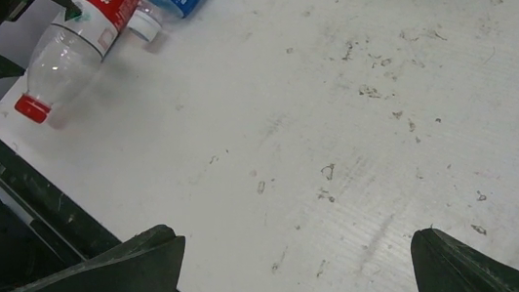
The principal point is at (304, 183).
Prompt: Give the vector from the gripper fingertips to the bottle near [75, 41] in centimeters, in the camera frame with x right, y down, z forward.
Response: (-25.2, -17.6, 31.9)

